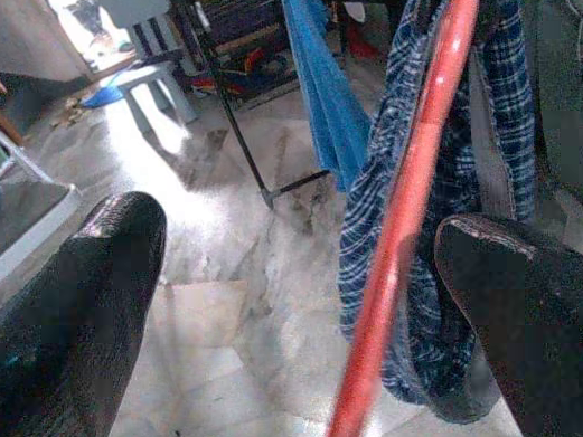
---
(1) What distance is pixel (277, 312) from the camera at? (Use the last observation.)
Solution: About 111.4 cm from the camera.
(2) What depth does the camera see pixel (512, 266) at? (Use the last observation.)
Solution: I'd say 7.8 cm.
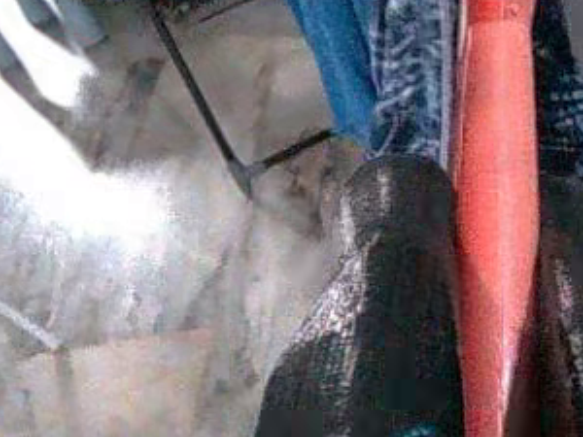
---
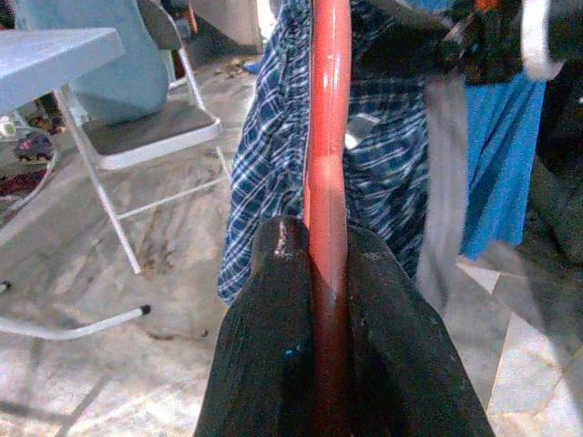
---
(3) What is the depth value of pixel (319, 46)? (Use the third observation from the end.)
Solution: Roughly 70.6 cm from the viewpoint.
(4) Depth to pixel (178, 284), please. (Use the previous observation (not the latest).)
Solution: Close to 131.5 cm.
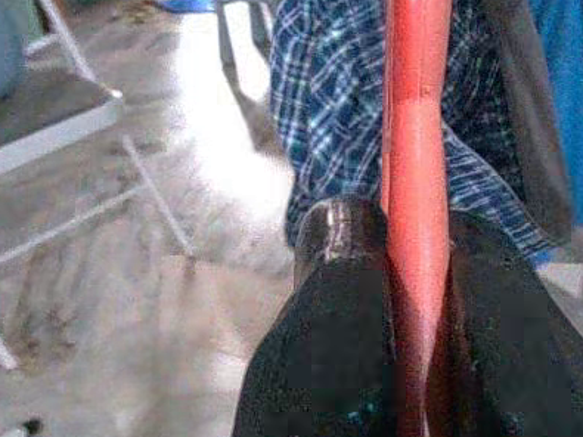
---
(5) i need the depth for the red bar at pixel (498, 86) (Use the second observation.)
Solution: It's 8.4 cm away.
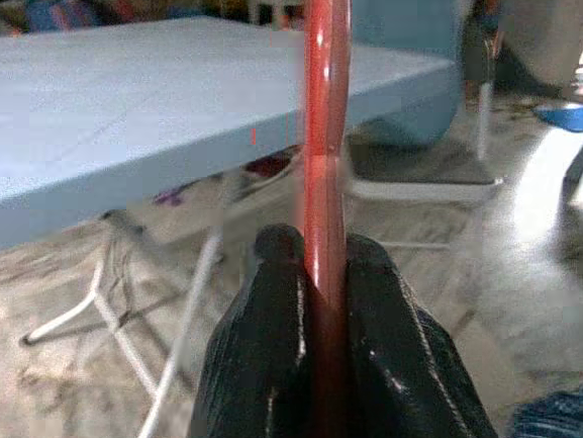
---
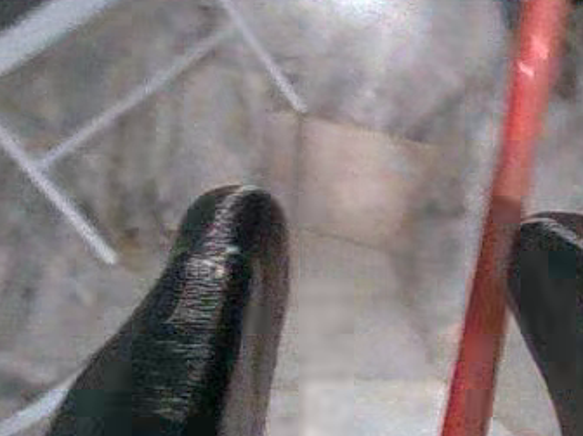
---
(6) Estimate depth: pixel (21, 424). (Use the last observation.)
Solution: Pixel (21, 424) sits about 87.6 cm away.
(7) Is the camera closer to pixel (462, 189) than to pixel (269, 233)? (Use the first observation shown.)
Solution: Yep
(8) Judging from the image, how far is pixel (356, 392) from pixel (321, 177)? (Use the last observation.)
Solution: Roughly 35.7 cm in a straight line.
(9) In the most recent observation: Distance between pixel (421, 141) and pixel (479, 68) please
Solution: About 17.7 cm.
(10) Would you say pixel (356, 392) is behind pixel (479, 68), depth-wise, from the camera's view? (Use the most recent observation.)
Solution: Nope
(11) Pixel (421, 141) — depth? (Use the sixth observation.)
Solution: Somewhere near 108.3 cm.
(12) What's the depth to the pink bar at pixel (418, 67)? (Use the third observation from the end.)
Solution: Maybe 8.5 cm.
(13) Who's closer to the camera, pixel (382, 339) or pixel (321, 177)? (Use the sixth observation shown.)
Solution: Pretty sure it's pixel (382, 339).
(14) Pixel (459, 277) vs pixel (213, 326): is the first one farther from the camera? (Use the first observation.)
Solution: Nope
